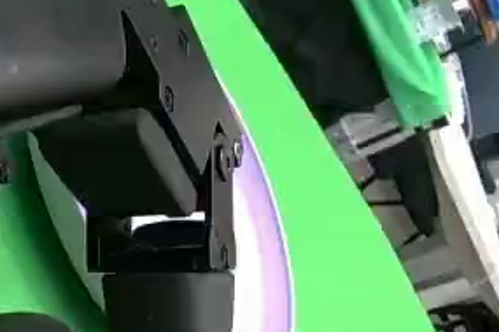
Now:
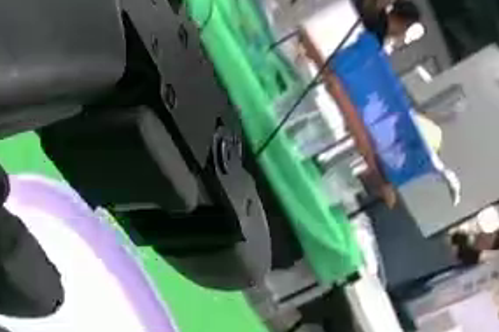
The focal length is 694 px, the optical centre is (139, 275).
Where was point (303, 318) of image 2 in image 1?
[376, 173]
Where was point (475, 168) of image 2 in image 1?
out of view
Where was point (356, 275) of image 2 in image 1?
[443, 120]
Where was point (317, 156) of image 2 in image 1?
out of view
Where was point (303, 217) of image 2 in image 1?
[391, 54]
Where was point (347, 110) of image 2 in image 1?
out of view
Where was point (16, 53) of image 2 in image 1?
on the gripper
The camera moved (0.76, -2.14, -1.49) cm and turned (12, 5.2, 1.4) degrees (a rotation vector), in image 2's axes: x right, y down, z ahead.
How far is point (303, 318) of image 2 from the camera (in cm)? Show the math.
In image 1: (376, 173)
Lens distortion: small
Corrected for the turn = (376, 173) rotated by (-12, -5.2, -1.4) degrees = (305, 315)
Disparity in y = 315 - 318 = -3 px, too small to triangulate
Depth ≈ 322.3 cm
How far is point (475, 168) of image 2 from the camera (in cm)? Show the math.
In image 1: out of view, so can't triangulate
Depth ≈ 137.4 cm
